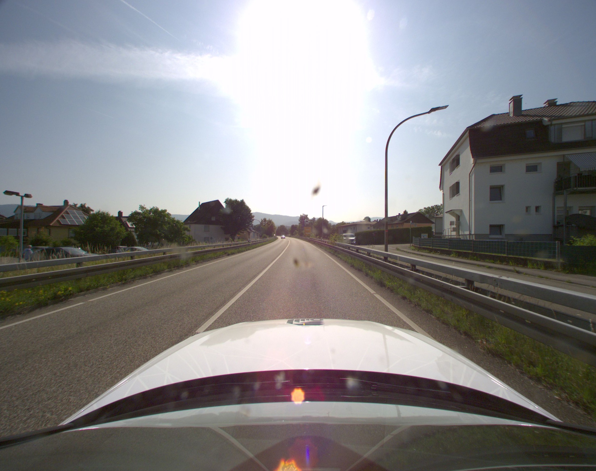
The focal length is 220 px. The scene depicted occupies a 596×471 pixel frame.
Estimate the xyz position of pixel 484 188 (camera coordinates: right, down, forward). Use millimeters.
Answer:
(14776, -3696, 18065)

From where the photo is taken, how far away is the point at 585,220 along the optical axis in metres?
14.2

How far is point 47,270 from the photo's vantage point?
600cm

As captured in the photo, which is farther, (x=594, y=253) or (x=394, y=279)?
(x=594, y=253)

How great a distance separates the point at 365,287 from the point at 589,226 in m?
18.1

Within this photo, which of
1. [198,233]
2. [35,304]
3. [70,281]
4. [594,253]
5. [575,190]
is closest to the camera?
[35,304]

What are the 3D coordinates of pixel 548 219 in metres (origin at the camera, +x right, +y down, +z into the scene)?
(18.45, -1.05, 16.67)

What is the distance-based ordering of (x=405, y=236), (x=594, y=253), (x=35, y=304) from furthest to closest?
(x=405, y=236), (x=594, y=253), (x=35, y=304)

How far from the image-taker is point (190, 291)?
21.1ft

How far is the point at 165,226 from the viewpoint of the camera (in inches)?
968

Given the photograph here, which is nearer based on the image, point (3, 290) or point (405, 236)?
point (3, 290)

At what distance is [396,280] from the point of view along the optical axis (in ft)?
20.7

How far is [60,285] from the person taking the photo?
5.82 meters

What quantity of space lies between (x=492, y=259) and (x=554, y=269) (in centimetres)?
344

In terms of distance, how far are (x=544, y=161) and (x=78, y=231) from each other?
56952 millimetres

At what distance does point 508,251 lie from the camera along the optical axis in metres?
12.9

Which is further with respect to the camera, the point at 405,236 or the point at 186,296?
the point at 405,236

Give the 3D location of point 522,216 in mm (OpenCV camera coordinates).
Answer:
(17039, -1313, 17216)

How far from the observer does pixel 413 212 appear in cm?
6469

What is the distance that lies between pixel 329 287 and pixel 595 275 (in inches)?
456

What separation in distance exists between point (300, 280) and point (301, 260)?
586 cm

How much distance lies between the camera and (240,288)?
649 centimetres

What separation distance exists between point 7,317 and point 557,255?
18.8 metres
